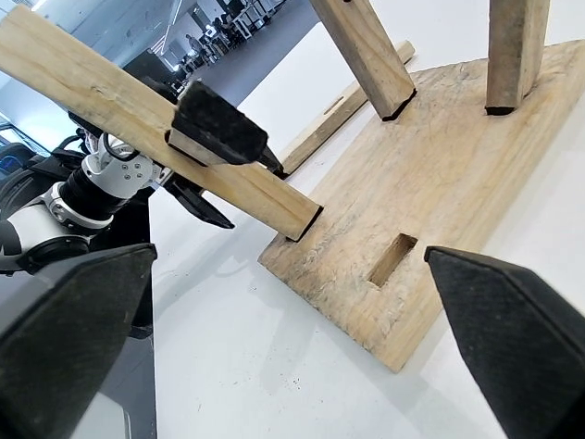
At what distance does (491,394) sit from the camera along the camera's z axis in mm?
66

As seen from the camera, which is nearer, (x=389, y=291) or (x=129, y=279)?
(x=129, y=279)

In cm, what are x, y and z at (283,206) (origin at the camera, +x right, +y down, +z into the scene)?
(-0.7, -1.0, 22.3)

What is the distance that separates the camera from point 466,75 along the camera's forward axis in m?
0.23

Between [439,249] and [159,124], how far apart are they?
174mm

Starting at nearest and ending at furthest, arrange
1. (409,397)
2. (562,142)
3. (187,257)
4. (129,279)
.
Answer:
(129,279)
(409,397)
(562,142)
(187,257)

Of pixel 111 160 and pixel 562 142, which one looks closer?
pixel 562 142

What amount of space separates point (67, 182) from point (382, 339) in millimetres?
372

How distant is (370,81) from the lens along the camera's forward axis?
0.23 m

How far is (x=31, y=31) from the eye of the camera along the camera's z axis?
0.488ft

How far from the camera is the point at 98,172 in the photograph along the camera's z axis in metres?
0.31

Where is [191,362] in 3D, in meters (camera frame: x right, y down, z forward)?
(-0.088, 0.124, 0.237)

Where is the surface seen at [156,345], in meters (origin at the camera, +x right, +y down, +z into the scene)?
(-0.142, 0.133, 0.289)

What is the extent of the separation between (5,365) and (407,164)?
0.713 feet

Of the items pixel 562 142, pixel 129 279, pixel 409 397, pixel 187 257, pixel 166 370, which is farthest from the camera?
pixel 187 257

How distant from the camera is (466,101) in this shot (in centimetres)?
20.7

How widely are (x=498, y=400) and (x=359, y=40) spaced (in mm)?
233

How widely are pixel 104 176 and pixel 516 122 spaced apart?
36.5 cm

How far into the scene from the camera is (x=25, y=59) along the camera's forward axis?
5.92 inches

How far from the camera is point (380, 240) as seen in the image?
0.18 metres

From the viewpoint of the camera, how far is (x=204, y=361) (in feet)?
0.75

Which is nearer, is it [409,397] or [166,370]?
[409,397]

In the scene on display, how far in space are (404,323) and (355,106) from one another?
0.927 feet
